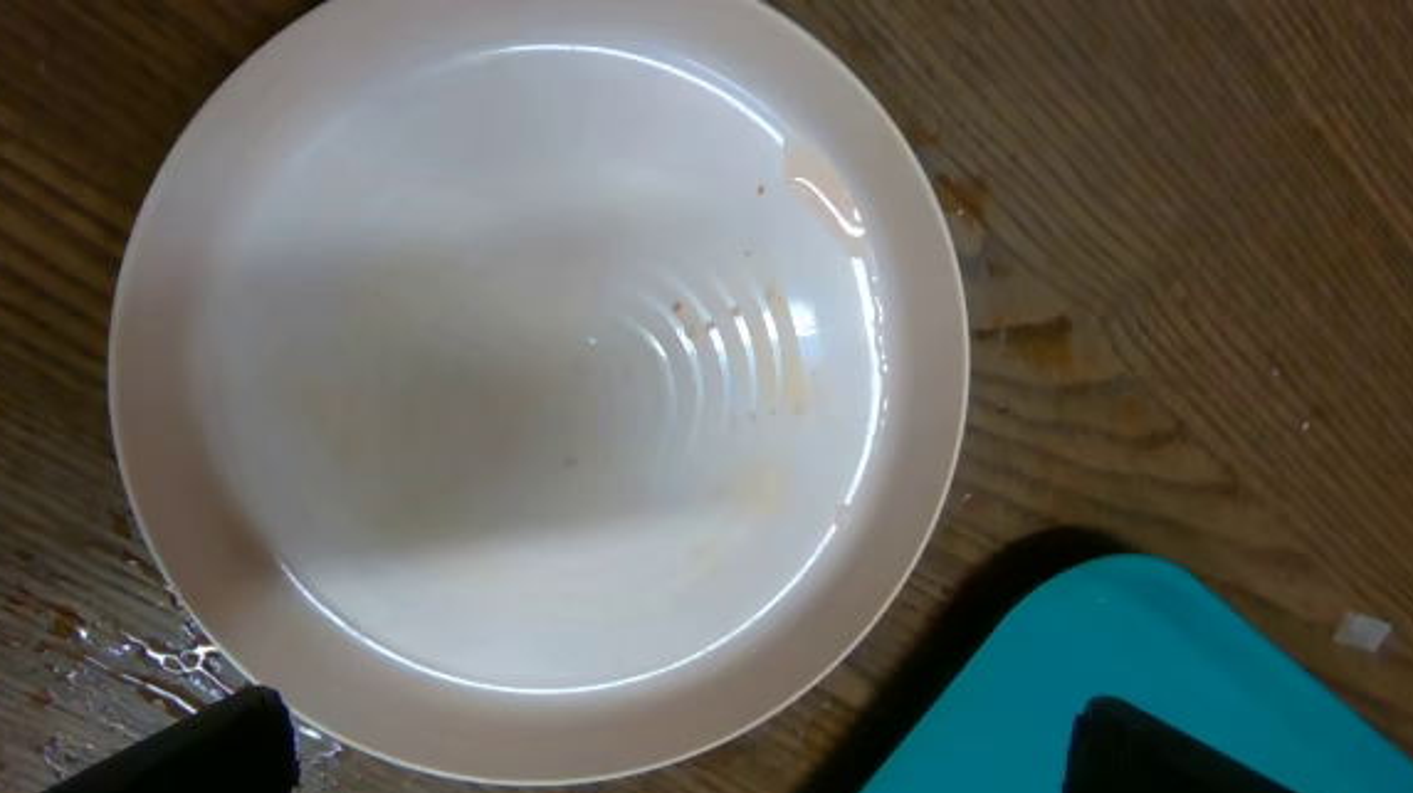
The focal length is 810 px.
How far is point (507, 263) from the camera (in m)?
0.185
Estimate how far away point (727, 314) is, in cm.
20.0
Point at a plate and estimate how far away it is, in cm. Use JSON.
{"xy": [542, 322], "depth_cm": 19.1}
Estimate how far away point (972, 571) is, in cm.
25.0
